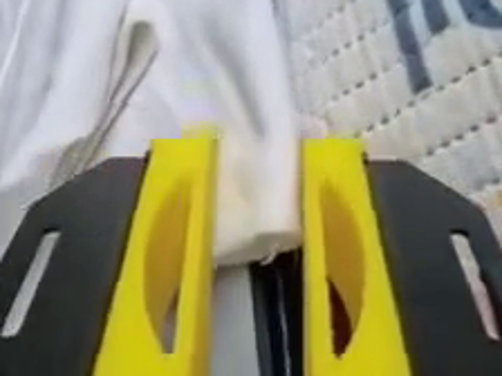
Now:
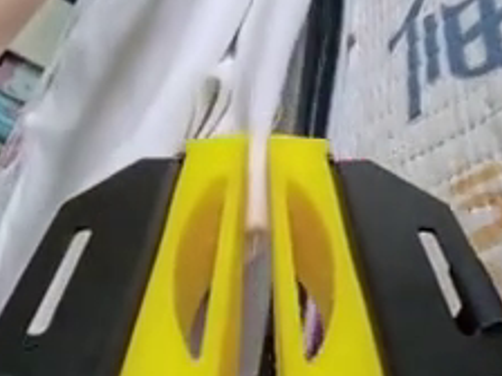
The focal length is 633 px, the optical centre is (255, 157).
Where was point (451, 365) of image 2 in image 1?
on the gripper
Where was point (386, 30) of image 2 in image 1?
out of view
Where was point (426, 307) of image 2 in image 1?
on the gripper
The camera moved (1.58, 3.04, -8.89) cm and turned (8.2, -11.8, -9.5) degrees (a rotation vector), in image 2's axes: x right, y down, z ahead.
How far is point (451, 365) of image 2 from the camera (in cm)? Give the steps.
Match in image 1: it moves with the camera, so can't triangulate
Estimated depth ≈ 7.5 cm
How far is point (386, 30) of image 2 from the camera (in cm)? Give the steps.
Match in image 1: out of view, so can't triangulate
Estimated depth ≈ 28.3 cm
